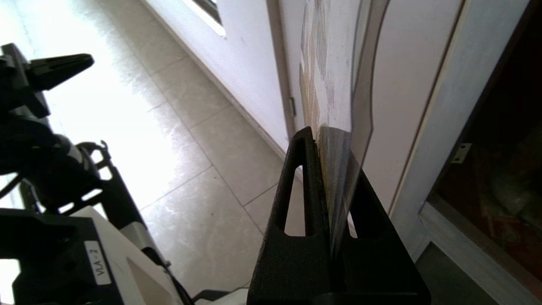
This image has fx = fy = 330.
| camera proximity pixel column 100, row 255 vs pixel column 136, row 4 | pixel column 100, row 255 |
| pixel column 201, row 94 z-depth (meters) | 2.0 |
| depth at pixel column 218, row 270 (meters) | 1.4 |
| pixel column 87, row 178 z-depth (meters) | 0.6 |
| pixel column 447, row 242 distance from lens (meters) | 0.4 |
